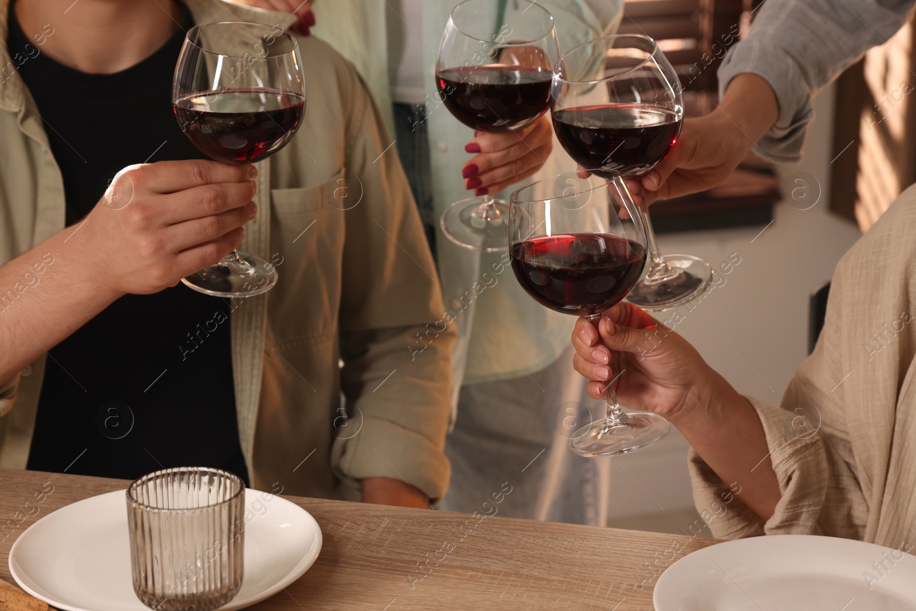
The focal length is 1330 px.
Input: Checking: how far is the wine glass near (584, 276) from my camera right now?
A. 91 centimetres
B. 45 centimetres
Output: A.
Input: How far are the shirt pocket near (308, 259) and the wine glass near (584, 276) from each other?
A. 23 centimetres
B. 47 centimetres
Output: B.
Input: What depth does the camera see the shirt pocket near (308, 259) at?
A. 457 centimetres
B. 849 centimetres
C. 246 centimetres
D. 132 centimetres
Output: D.
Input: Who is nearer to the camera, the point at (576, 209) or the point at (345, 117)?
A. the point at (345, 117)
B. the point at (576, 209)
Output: B.
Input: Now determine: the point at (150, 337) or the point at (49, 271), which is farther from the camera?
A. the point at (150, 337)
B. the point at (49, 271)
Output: A.
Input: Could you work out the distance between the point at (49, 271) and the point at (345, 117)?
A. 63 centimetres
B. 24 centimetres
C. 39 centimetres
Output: C.
